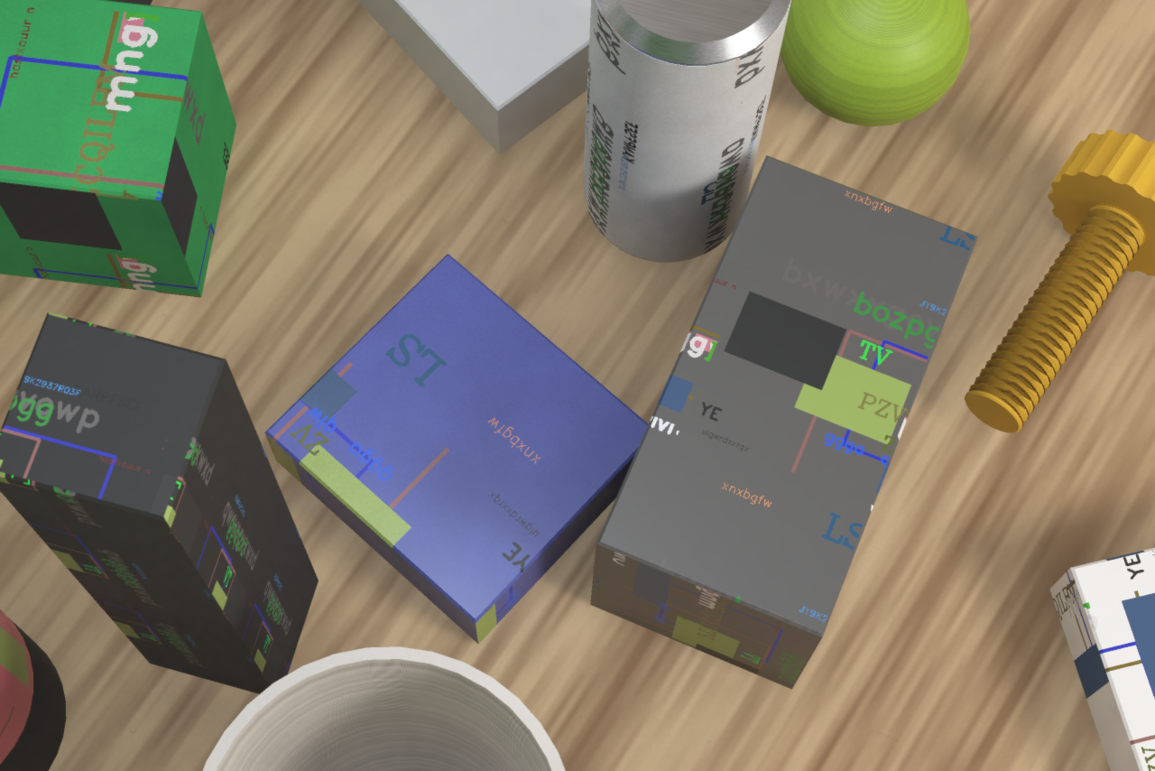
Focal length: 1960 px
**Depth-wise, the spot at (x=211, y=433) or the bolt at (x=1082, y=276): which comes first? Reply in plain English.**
Out of the spot at (x=211, y=433) and the bolt at (x=1082, y=276), closest to the camera is the spot at (x=211, y=433).

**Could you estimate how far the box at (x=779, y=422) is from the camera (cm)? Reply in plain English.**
The box at (x=779, y=422) has a depth from the camera of 53.8 cm.

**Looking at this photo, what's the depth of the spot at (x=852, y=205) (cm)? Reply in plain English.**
Along the camera's viewing axis, the spot at (x=852, y=205) is 56.2 cm out.

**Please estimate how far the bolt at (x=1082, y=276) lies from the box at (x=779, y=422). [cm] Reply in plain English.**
In the real scene, the bolt at (x=1082, y=276) and the box at (x=779, y=422) are separated by 12.1 cm, point to point.

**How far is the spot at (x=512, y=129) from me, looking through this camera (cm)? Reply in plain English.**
The distance from the camera to the spot at (x=512, y=129) is 63.2 cm.

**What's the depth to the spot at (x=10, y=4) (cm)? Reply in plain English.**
By my estimate, the spot at (x=10, y=4) is 57.6 cm from the camera.

